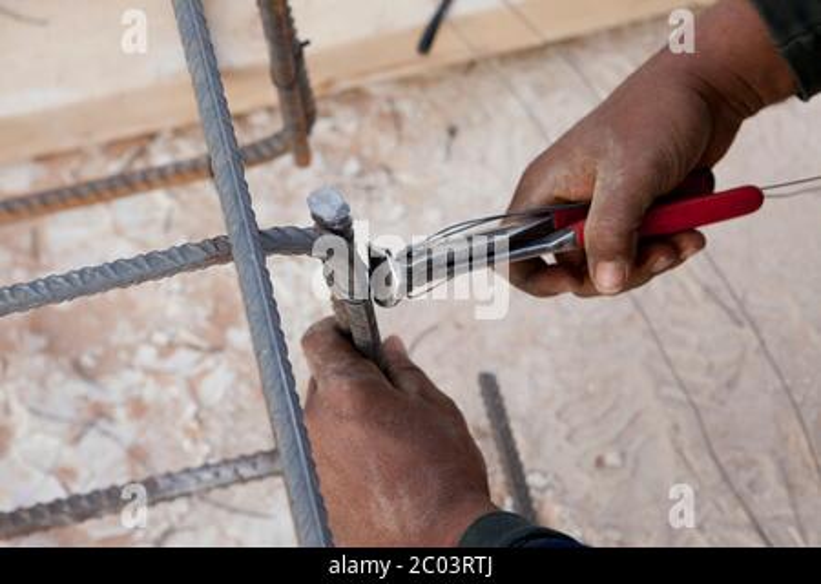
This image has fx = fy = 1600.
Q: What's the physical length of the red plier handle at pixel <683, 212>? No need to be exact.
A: roughly 12 cm
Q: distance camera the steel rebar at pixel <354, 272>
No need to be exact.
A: roughly 79 cm
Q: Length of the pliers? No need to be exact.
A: roughly 22 cm
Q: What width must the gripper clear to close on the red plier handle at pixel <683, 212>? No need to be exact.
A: roughly 2 cm
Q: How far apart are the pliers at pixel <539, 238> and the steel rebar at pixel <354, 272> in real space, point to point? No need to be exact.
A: roughly 15 cm
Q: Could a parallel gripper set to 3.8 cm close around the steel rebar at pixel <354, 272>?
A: yes
